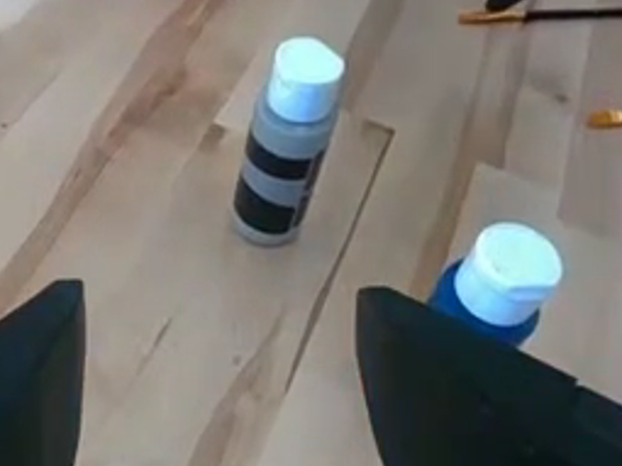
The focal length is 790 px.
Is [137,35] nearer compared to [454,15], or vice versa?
[137,35]

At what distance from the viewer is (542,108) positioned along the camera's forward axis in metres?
0.47

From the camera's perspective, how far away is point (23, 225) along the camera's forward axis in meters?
0.34

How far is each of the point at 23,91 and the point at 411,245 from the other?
0.693 ft

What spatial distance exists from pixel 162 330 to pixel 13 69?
0.18 metres

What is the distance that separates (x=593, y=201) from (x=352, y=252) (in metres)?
0.14

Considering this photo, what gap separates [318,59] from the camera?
30.3 centimetres

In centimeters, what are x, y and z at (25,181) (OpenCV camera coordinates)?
(-13.6, -2.4, 35.9)

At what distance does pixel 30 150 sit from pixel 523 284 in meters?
0.24

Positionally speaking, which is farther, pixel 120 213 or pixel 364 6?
pixel 364 6

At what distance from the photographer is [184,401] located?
0.31 m

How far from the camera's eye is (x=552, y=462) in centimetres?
6.9

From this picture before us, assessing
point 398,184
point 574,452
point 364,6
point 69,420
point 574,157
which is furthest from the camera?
point 364,6

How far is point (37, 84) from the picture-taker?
1.313 ft

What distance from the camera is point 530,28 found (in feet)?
1.69

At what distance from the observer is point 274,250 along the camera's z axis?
1.208 feet

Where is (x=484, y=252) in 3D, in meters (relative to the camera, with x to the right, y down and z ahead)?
(0.052, 0.006, 0.264)

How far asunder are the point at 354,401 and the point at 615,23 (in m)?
0.33

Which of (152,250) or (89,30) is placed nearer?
(152,250)

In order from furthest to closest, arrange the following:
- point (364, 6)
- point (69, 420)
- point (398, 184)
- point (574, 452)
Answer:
1. point (364, 6)
2. point (398, 184)
3. point (69, 420)
4. point (574, 452)

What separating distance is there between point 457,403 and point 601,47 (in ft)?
1.57

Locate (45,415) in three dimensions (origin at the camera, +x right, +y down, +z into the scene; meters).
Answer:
(-0.027, 0.019, 0.079)

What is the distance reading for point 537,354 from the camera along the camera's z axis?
36.7cm
